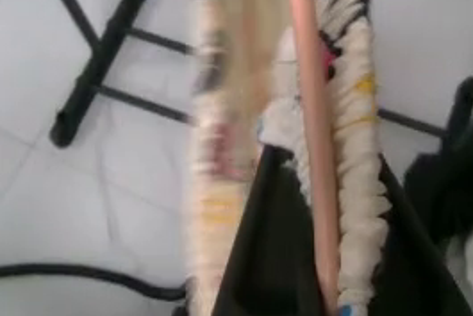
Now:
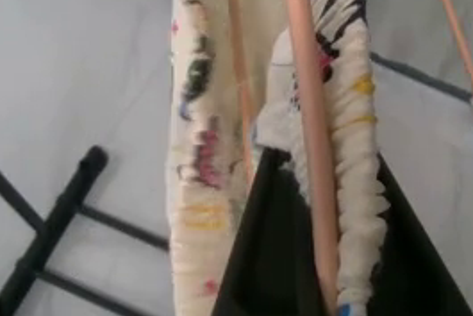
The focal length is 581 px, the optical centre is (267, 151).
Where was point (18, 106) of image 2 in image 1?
out of view
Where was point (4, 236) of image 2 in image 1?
[61, 61]
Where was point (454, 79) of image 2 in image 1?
out of view
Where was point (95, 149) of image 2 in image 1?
out of view
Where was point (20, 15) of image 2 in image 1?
out of view
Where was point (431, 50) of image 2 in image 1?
out of view
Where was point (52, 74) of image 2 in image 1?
out of view
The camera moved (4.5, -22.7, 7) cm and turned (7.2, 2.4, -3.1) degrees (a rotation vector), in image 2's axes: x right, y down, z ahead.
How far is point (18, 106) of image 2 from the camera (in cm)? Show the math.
Same point in image 1: out of view, so can't triangulate
Estimated depth ≈ 126.4 cm
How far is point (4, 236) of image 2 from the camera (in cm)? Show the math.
Same point in image 1: (61, 61)
Lens distortion: small
With the camera's turn undone = (61, 61) rotated by (-7.2, -2.4, 3.1) degrees = (39, 122)
Disparity in y = 122 - 236 = -114 px
Pixels from centre = 122 - 151 = -29 px
Depth = (focal length · move down - pixels from centre · move ahead) / disparity = (581 · (-22.7) - (-29) · 7) / (-114) = (-13188.7 - (-203)) / (-114) = -12985.7 / (-114) = 113.9 cm
